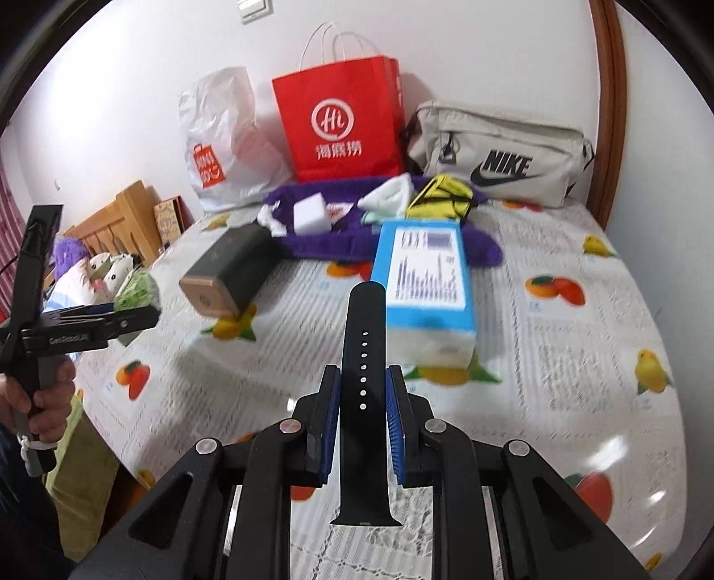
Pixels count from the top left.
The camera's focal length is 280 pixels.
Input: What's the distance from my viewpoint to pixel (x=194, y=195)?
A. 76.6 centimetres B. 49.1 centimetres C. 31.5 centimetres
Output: A
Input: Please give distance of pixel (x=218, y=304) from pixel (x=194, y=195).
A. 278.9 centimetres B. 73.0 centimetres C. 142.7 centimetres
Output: B
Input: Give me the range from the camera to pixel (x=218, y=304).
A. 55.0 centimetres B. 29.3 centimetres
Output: B
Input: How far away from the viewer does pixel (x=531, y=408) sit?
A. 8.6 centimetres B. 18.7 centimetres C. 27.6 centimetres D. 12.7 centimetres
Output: B
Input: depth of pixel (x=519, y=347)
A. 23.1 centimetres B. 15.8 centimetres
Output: A
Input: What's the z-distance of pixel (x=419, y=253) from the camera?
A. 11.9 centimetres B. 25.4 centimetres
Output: B
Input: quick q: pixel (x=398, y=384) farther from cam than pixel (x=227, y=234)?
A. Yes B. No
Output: B
